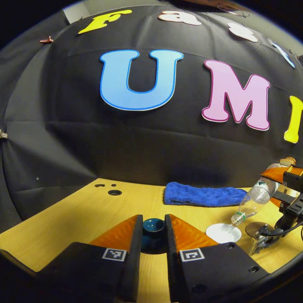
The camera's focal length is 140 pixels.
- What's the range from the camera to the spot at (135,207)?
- About 370 millimetres
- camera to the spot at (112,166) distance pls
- About 564 millimetres
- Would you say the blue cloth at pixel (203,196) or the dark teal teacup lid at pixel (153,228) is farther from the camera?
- The blue cloth
